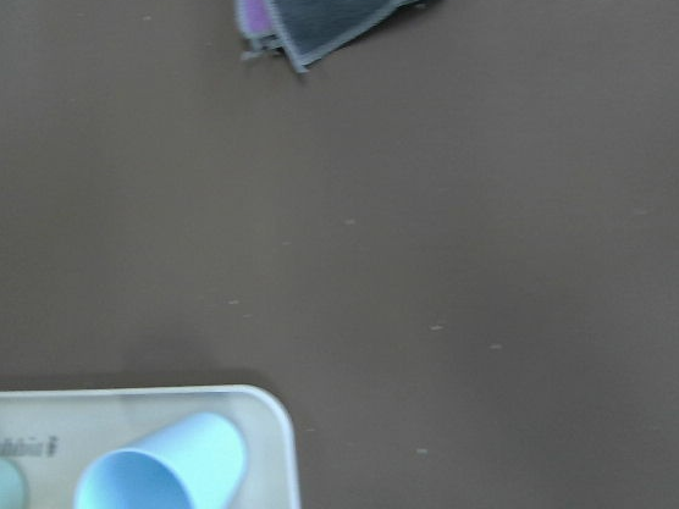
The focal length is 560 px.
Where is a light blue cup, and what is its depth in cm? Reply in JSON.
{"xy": [188, 465], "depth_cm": 31.4}
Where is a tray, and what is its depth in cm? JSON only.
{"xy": [53, 432], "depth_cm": 41.8}
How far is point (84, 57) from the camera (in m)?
0.402
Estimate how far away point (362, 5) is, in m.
0.338
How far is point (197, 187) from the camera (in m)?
0.382
